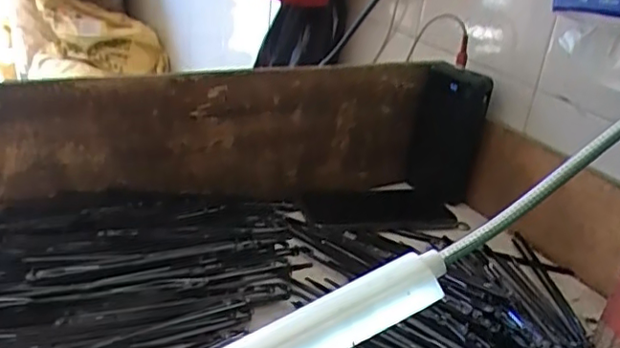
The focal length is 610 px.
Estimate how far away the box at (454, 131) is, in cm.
72.1
